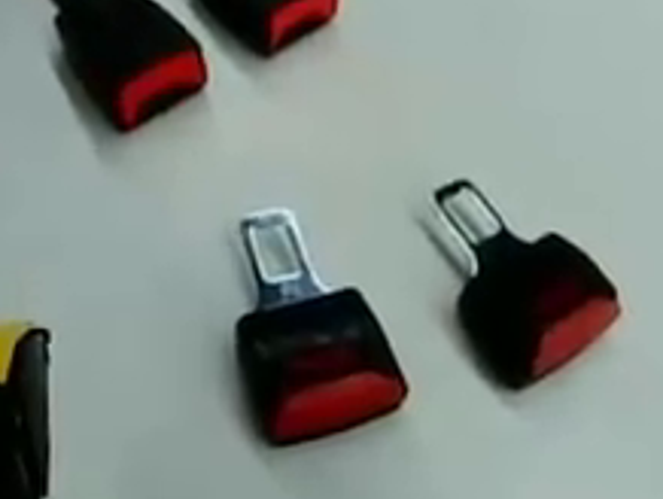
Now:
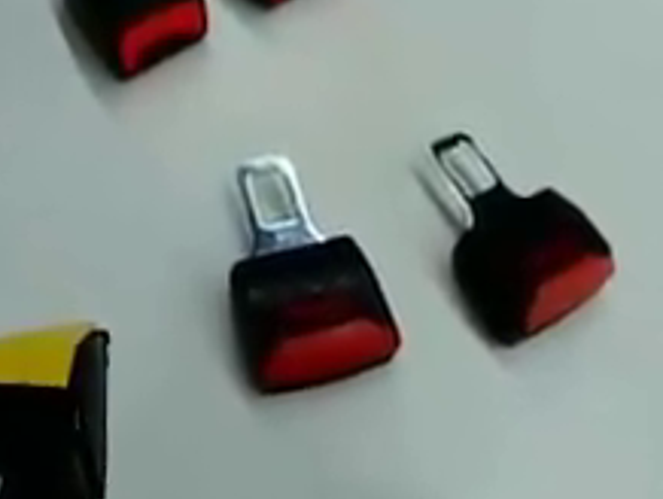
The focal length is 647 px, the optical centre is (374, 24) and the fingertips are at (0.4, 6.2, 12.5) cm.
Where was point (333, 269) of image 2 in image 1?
[339, 321]
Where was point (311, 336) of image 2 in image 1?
[319, 388]
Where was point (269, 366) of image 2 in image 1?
[278, 419]
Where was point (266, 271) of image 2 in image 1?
[272, 325]
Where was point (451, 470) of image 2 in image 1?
out of view
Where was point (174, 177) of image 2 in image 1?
[178, 231]
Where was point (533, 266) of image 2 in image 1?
[539, 311]
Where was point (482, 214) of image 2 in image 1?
[486, 260]
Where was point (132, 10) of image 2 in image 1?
[130, 62]
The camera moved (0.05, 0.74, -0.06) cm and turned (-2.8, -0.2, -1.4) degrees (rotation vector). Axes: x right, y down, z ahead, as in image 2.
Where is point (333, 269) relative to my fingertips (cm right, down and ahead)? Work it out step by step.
Same point in image 1: (339, 321)
Lens distortion: too large to triangulate
Depth ≈ 20.6 cm
Right of the camera ≈ -1.4 cm
Down from the camera ≈ 8.2 cm
Offset = (right, down, depth) − fingertips = (-1.4, 8.2, 20.6) − (0.4, 6.2, 12.5) = (-1.8, 2.0, 8.1) cm
Would the fingertips close on that exact spot? no
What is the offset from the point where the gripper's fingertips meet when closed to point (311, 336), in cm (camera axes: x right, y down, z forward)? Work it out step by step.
Same point in image 1: (319, 388)
Lens distortion: too large to triangulate
Depth ≈ 19.2 cm
Right of the camera ≈ -2.0 cm
Down from the camera ≈ 10.1 cm
Offset = (right, down, depth) − fingertips = (-2.0, 10.1, 19.2) − (0.4, 6.2, 12.5) = (-2.4, 3.9, 6.7) cm
Would the fingertips close on that exact spot? no
